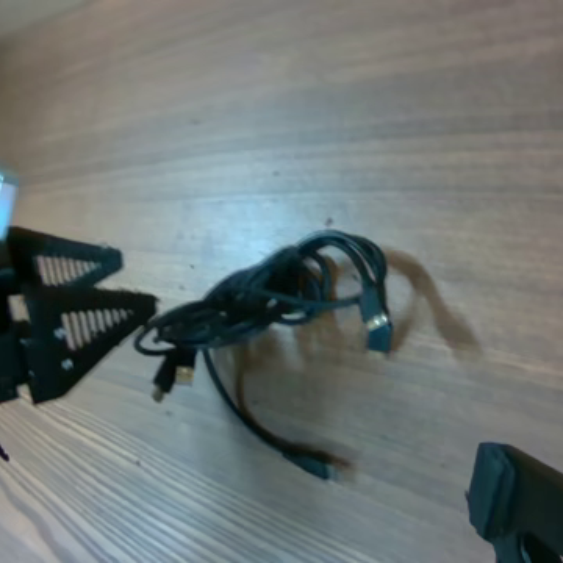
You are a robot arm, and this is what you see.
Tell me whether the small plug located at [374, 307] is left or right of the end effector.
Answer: Right
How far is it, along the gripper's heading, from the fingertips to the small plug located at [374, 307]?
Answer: 211 mm
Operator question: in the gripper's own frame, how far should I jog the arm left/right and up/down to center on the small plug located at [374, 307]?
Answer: Right: 83 mm, down: 76 mm
